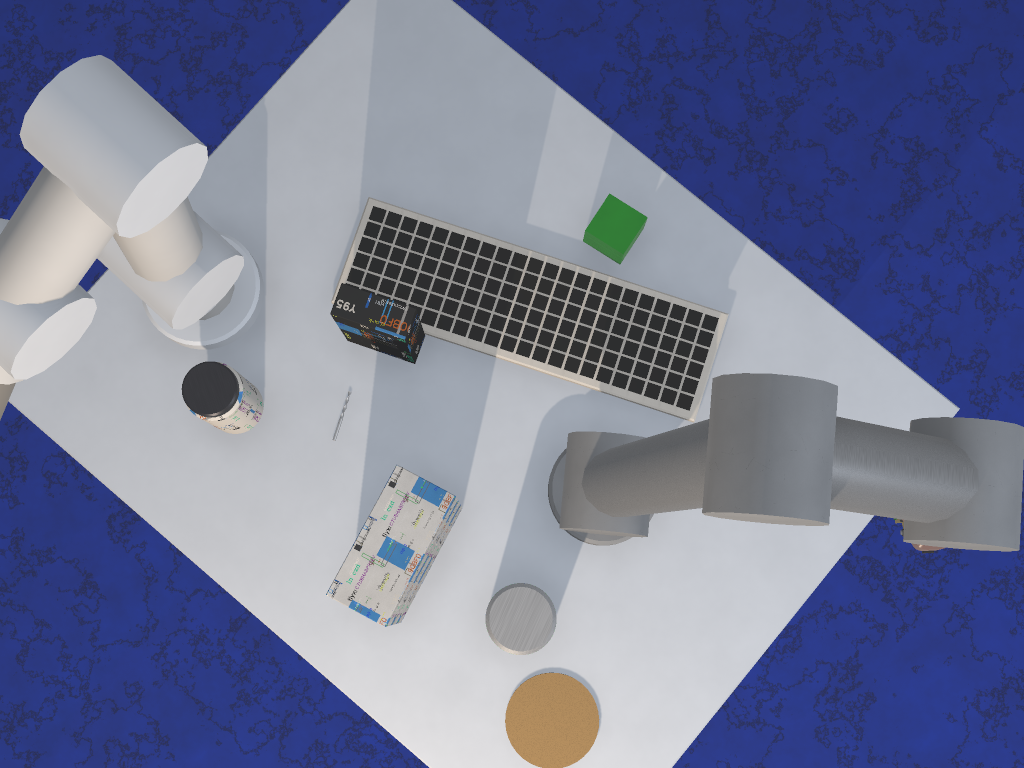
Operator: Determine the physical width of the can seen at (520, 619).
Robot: about 7 centimeters
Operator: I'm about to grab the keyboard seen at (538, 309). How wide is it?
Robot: about 13 centimeters
